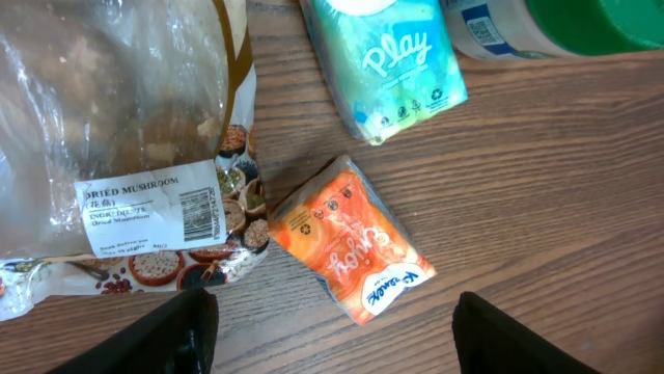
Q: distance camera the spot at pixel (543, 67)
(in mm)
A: about 180 mm
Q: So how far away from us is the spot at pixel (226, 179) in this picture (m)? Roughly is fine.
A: about 0.14 m
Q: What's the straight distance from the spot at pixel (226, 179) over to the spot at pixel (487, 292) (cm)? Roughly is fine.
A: about 18 cm
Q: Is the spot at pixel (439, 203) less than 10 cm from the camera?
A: no
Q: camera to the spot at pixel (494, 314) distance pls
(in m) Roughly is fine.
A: about 0.08 m
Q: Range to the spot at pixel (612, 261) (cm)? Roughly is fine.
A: about 24 cm
